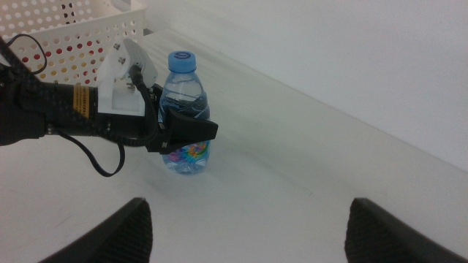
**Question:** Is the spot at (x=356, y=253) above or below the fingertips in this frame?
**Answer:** below

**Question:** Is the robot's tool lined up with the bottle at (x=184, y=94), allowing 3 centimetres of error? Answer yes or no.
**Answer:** no

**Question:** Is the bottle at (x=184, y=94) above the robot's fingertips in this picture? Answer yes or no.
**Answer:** yes

